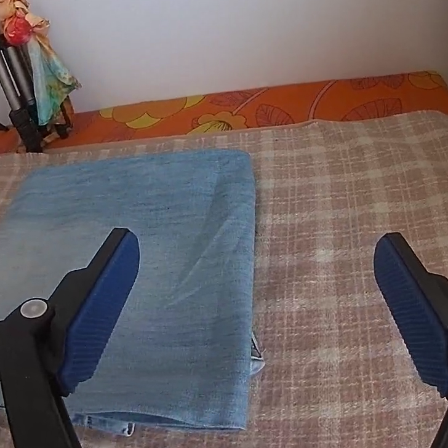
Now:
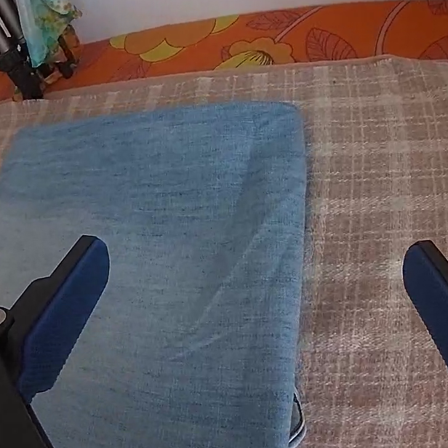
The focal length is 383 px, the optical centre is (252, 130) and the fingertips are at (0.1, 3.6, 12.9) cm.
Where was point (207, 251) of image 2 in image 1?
[188, 241]
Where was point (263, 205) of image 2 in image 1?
[226, 210]
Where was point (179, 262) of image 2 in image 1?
[169, 250]
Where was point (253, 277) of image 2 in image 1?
[221, 250]
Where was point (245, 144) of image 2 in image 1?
[213, 175]
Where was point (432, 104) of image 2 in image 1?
[347, 150]
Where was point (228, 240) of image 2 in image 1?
[202, 234]
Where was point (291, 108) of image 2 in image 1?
[244, 153]
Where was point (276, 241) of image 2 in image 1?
[236, 229]
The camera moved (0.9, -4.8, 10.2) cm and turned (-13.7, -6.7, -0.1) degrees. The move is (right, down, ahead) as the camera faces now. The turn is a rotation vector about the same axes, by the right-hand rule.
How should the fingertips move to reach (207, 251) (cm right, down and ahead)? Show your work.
Same point in image 1: (188, 241)
Lens distortion: small
With the camera's turn undone = (188, 241) rotated by (13.7, 6.7, 0.1) degrees = (235, 146)
Shift in y = 146 - 251 = -105 px
Pixels from centre = 146 - 130 = 16 px
Depth = (focal length × move down - pixels from centre × move ahead) / shift = (383 × (-4.8) - 16 × 10.2) / (-105) = (-1838.4 - 163.2) / (-105) = -2001.6 / (-105) = 19.1 cm
Right of the camera ≈ -2.3 cm
Down from the camera ≈ 6.3 cm
Offset = (right, down, depth) - fingertips = (-2.3, 6.3, 19.1) - (0.1, 3.6, 12.9) = (-2.4, 2.7, 6.2) cm
Is that point where the fingertips would close? no
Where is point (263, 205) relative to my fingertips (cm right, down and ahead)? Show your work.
Same point in image 1: (226, 210)
Lens distortion: small
With the camera's turn undone = (226, 210) rotated by (13.7, 6.7, 0.1) degrees = (271, 117)
Shift in y = 117 - 205 = -88 px
Pixels from centre = 117 - 130 = -13 px
Depth = (focal length × move down - pixels from centre × move ahead) / shift = (383 × (-4.8) - (-13) × 10.2) / (-88) = (-1838.4 - (-132.6)) / (-88) = -1705.8 / (-88) = 19.4 cm
Right of the camera = (x - centre x) × depth / focal length = (263 - 252) × 19.4 / 383 = 0.6 cm
Down from the camera = (y - centre y) × depth / focal length = (205 - 130) × 19.4 / 383 = 3.8 cm
Offset = (right, down, depth) - fingertips = (0.6, 3.8, 19.4) - (0.1, 3.6, 12.9) = (0.5, 0.2, 6.5) cm
Is that point where the fingertips would close? no
